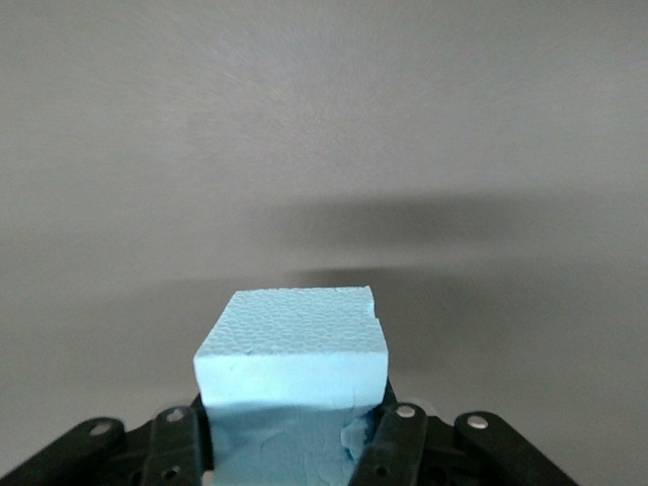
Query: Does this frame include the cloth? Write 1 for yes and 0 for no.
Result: 0
Query: Is a cube visible? Write 1 for yes and 0 for no.
Result: 1
